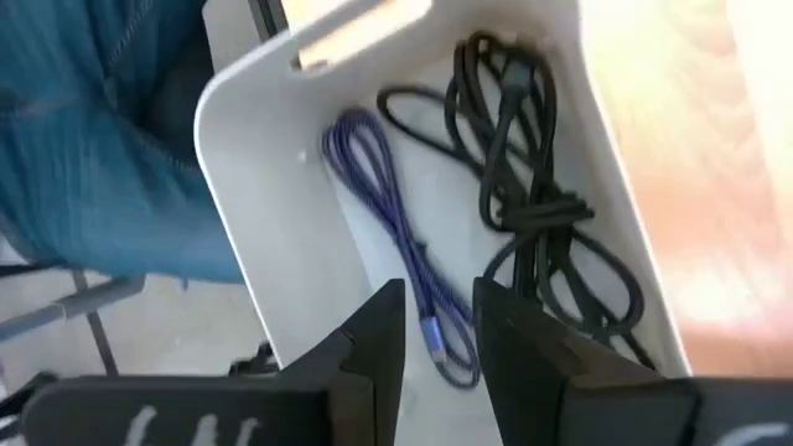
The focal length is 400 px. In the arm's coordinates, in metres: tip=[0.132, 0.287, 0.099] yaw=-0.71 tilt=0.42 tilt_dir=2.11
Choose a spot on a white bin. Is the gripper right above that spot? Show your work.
White bin: pixel (254, 186)
Where the gripper would land: (495, 225)
Error right in the image ≈ -0.089 m
Error up in the image ≈ 0.021 m
Image right, in the arm's axes = (cos(yaw), sin(yaw)) = (cos(-0.71), sin(-0.71)) = (0.758, -0.652)
Image up, in the arm's axes = (-sin(yaw), cos(yaw)) = (0.652, 0.758)
Move = error right × image right + error up × image up = -0.089 × (0.758, -0.652) + 0.021 × (0.652, 0.758) = (-0.054, 0.074) m
Goal = tip + move = (0.132, 0.287) + (-0.054, 0.074) = (0.078, 0.361) m
Length of the move = √((-0.054)² + 0.074²) = 0.092 m
Lined up (within 0.02 m)? 0.092 ≥ 0.02, so no
